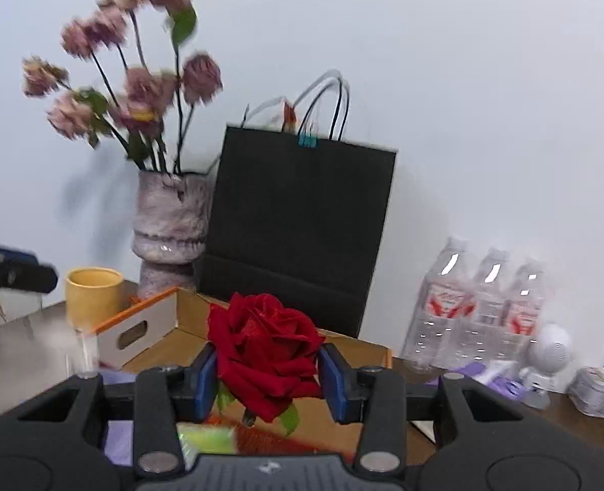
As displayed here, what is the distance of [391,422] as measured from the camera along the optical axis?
0.225ft

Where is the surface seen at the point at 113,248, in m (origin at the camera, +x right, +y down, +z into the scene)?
(-0.402, 0.004, 0.737)

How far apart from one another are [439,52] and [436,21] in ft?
0.19

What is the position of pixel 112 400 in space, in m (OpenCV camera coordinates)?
(-0.048, 0.039, 0.081)

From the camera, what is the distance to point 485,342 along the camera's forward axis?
531 mm

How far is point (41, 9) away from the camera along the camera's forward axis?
27.31 inches

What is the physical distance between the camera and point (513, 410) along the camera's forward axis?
0.07 meters

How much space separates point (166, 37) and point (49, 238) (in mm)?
563

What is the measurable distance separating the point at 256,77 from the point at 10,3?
3.151ft

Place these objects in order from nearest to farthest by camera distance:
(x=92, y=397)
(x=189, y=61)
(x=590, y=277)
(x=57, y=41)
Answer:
(x=92, y=397) → (x=189, y=61) → (x=590, y=277) → (x=57, y=41)

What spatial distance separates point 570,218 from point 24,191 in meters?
1.22

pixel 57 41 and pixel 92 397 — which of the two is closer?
pixel 92 397

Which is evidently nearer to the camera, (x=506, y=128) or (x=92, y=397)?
(x=92, y=397)

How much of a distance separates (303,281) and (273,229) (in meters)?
0.08

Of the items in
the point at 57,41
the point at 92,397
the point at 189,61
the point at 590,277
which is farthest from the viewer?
the point at 57,41

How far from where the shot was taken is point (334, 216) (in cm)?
49.2

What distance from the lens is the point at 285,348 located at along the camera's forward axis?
137 millimetres

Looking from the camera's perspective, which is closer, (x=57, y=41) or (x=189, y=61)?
(x=189, y=61)

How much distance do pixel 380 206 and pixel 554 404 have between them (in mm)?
460

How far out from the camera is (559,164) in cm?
49.6

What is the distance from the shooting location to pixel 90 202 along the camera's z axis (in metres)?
0.74

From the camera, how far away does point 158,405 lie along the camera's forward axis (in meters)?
0.07

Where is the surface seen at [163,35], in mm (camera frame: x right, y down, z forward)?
(-266, -424, 632)
